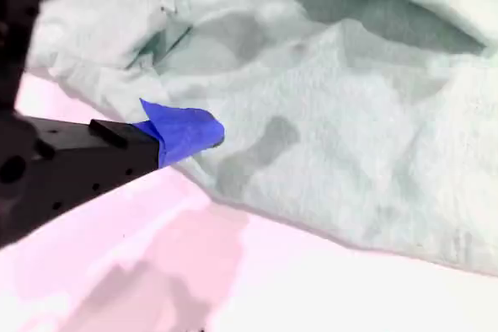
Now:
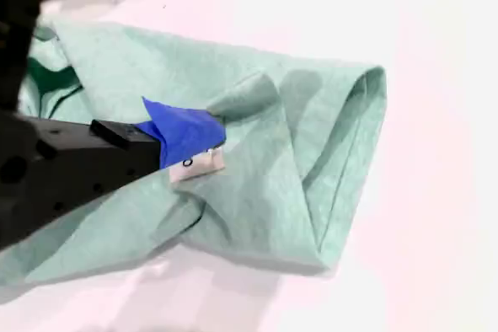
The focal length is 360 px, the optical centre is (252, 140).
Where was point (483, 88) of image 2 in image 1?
out of view
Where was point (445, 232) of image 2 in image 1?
out of view
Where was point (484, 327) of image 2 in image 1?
out of view
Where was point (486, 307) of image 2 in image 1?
out of view
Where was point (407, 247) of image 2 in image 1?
out of view
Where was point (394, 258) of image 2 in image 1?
out of view
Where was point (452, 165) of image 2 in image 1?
out of view
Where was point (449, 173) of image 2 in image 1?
out of view
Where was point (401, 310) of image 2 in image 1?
out of view
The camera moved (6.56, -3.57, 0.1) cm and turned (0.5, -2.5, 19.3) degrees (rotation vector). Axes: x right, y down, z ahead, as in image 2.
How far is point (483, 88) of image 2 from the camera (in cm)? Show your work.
Match in image 1: out of view, so can't triangulate
Estimated depth ≈ 12.5 cm
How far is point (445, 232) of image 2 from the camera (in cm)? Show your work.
Match in image 1: out of view, so can't triangulate
Estimated depth ≈ 11.0 cm
